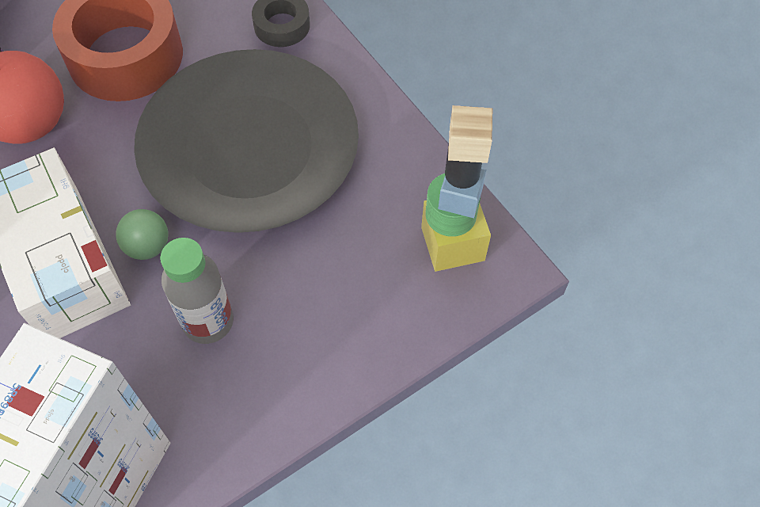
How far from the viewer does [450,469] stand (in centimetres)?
138.8

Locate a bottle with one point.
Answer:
(195, 291)

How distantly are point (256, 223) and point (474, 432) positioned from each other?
0.776m

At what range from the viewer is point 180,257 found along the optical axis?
2.071 ft

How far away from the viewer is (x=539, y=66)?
177.5cm

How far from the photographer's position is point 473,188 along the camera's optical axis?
0.669m

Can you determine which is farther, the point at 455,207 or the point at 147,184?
the point at 147,184

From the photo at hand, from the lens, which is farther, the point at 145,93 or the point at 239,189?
the point at 145,93

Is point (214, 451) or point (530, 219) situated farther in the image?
point (530, 219)

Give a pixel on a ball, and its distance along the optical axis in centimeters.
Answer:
(142, 234), 72.4 centimeters

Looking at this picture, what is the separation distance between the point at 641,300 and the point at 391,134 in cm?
85.8

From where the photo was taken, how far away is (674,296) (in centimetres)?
153.4

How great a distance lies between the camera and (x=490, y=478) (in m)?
1.382

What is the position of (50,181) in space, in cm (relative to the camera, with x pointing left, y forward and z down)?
(26.9, 71.7, -5.9)

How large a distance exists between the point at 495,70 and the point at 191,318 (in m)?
1.230

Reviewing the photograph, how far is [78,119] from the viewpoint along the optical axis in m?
0.827

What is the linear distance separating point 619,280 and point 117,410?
1.149 meters

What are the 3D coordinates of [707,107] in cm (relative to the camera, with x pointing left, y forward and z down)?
(-64.3, 173.0, -28.7)

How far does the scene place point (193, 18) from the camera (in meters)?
0.888
